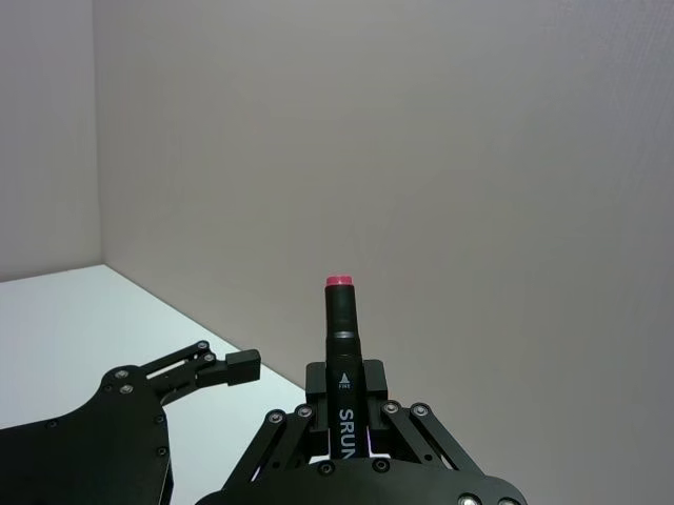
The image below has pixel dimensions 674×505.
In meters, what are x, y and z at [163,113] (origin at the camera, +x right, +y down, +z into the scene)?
(-0.240, -0.196, 0.576)

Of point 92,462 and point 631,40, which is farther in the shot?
point 631,40

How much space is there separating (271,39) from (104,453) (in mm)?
405

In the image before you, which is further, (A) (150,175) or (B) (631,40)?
(A) (150,175)

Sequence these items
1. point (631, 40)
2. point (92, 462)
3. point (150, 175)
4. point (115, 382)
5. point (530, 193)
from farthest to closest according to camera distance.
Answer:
point (150, 175) → point (530, 193) → point (631, 40) → point (115, 382) → point (92, 462)

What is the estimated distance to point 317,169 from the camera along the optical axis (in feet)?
1.379

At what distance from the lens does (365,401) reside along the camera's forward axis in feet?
0.477

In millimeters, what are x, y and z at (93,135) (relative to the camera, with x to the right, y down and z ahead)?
(-426, -208, 724)

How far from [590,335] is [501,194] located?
119 millimetres

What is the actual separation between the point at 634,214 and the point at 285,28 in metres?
0.350

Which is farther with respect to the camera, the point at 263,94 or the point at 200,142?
the point at 200,142

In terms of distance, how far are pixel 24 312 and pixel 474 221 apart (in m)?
0.623

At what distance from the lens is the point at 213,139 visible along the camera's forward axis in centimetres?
51.9

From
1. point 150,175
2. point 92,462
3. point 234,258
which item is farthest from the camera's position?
point 150,175

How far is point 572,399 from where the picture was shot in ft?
1.019

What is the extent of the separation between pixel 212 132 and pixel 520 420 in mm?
459

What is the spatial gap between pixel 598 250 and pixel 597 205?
0.031m

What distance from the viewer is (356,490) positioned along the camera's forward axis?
3.84 inches

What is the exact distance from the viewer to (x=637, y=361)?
0.915 feet

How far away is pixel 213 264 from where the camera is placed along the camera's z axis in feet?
1.866

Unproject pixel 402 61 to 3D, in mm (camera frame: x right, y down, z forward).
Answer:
(56, -159, 341)

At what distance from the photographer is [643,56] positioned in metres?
0.245

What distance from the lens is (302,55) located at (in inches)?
16.07
